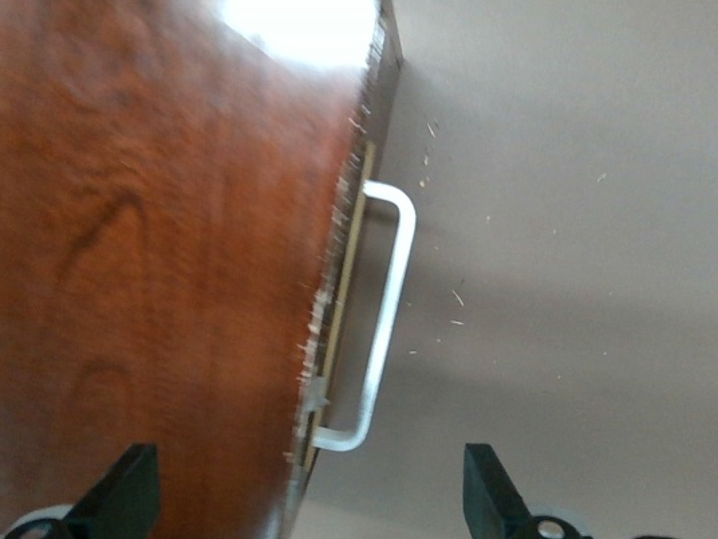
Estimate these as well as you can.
What's the camera's distance to the point at [515, 70]? [centimeters] A rough figure will do. Digits only.

41

Which one is farther, camera-wise: the point at [253, 23] or the point at [194, 518]?

point at [194, 518]

Is the point at [123, 347] further away from the camera than the point at [152, 508]?

Yes

Estimate, in the real 3D scene, the distance from the point at [152, 508] to the point at [194, 518]. [centimeters] A rough figure will do. Digits only.

16

What's the depth to the point at [291, 327]? [centimeters] A rough figure will do. Digits only.

25

What is the distance between the camera and the point at [361, 235]? [centimeters] A rough figure will do. Digits only.

45

